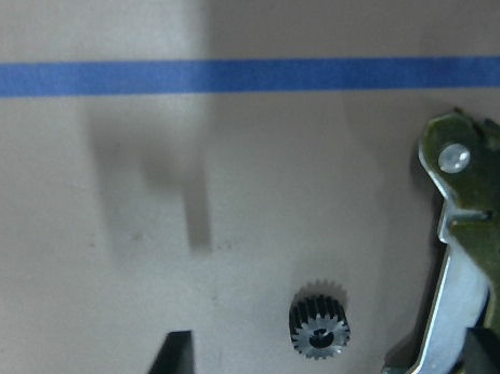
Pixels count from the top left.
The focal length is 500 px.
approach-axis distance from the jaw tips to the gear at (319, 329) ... 2.3 cm
